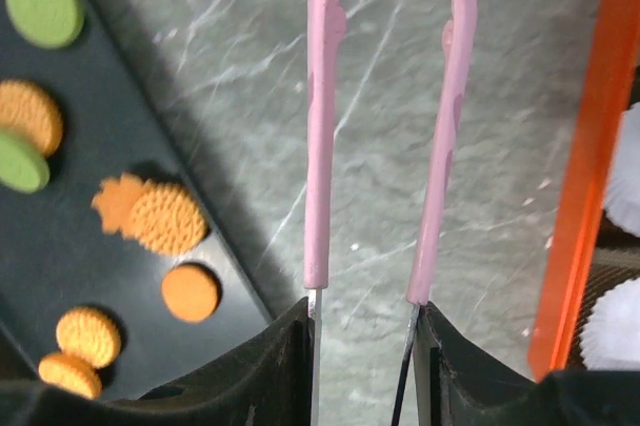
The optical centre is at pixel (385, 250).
Operator: Compute the offset of the green round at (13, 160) from the fingertips (where they meet when closed) in the camera frame, x right, y down, z forward, in cm.
Robot: (-23.9, -7.8, 14.7)
Operator: Roughly where is the orange cookie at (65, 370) relative to the camera, in cm? Use x right, y down, z forward for the axes and give x, y, z.
Robot: (-24.1, 9.1, 34.1)
